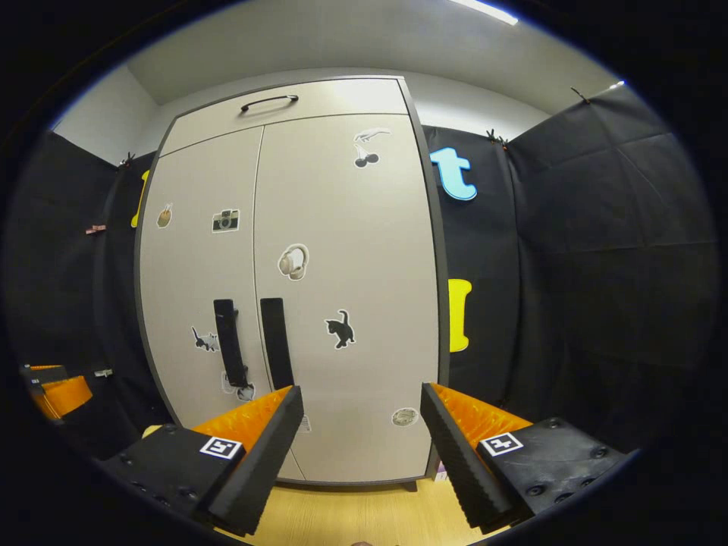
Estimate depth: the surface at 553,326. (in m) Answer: about 0.672m
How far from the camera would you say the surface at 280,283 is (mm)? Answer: about 324mm
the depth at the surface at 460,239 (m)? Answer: about 0.882m
